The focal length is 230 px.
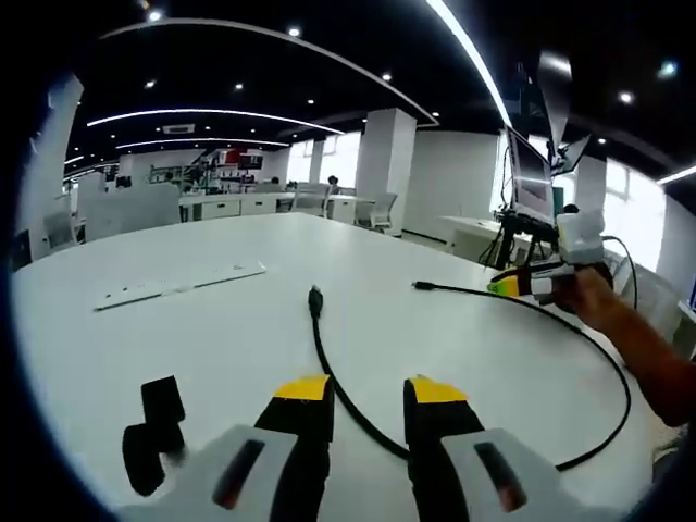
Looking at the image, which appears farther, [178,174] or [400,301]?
[178,174]

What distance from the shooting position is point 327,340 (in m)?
0.208

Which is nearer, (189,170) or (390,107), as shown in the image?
(390,107)

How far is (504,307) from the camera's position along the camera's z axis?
312 millimetres

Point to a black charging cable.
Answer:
[325, 364]

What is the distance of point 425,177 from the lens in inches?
185.19

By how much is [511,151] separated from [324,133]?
5810 millimetres

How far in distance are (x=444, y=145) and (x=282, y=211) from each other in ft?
12.623

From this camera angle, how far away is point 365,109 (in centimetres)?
397.8

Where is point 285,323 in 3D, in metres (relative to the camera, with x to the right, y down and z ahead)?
(-0.080, 0.058, 0.225)

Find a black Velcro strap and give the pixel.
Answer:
[151,419]

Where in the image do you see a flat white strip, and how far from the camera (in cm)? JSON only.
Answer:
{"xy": [179, 283], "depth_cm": 25.8}

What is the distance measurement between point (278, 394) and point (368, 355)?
123mm

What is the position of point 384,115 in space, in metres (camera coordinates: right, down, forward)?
(0.429, -2.944, 3.745)

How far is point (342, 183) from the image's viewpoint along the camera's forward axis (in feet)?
17.364

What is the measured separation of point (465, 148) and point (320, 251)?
486.8 cm

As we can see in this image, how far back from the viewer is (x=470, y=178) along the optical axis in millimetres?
4076

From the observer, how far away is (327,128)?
4.954 metres

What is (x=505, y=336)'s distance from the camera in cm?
23.6

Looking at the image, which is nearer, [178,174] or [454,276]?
[454,276]

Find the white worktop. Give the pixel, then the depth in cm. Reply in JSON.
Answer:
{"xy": [457, 348], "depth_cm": 21.3}
